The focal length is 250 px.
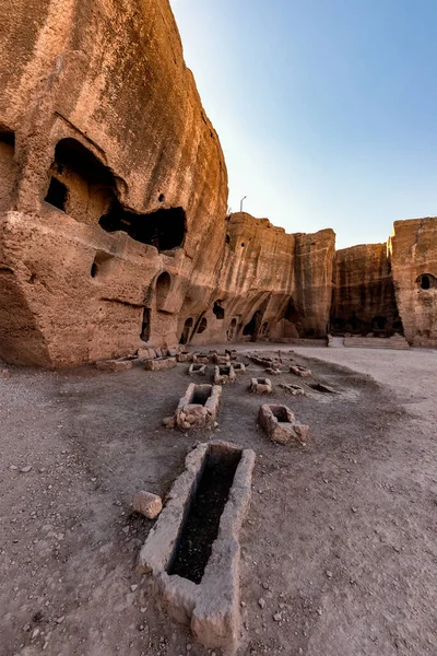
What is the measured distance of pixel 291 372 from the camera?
910 centimetres

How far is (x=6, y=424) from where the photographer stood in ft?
13.6

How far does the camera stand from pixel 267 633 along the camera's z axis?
1586 mm

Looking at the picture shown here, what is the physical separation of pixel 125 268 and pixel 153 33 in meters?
7.07

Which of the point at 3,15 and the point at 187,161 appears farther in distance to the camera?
the point at 187,161

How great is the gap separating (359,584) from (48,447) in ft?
12.9

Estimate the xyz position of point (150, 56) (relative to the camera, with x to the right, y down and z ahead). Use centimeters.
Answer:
(-210, -836, 762)

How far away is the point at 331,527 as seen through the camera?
8.00 feet

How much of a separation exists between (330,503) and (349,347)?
17534 millimetres

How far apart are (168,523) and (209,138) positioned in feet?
47.1

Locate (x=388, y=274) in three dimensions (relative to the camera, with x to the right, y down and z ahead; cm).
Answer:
(1497, -467, 2180)

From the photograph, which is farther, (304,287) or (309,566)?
(304,287)

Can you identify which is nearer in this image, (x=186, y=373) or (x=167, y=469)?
(x=167, y=469)

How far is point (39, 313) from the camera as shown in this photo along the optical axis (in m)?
6.86

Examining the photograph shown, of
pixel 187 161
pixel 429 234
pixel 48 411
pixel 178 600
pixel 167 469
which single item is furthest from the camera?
pixel 429 234

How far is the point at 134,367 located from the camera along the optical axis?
8961mm

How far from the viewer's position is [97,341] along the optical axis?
8.76m

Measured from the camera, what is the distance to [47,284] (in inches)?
271

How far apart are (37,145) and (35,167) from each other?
526 mm

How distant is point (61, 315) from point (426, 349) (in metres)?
21.0

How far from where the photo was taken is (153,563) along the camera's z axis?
188cm

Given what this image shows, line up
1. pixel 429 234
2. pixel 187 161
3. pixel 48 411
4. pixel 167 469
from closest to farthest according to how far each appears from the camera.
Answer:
pixel 167 469, pixel 48 411, pixel 187 161, pixel 429 234

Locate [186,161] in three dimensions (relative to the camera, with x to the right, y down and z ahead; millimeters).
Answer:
(-1345, -6954, 10328)
